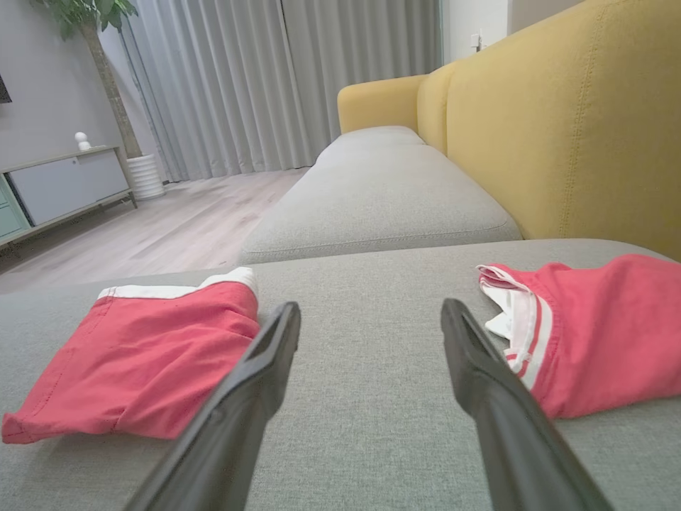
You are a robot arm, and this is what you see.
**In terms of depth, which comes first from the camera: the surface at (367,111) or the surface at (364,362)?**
The surface at (364,362)

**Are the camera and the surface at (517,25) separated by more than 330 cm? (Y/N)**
N

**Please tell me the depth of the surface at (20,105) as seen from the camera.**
244 cm

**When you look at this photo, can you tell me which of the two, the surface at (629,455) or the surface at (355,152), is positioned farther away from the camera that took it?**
The surface at (355,152)

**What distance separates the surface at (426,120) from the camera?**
206 cm

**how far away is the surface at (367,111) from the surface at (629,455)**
280 cm

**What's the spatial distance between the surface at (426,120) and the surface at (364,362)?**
206 cm

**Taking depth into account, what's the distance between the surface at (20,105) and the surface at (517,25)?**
301 cm

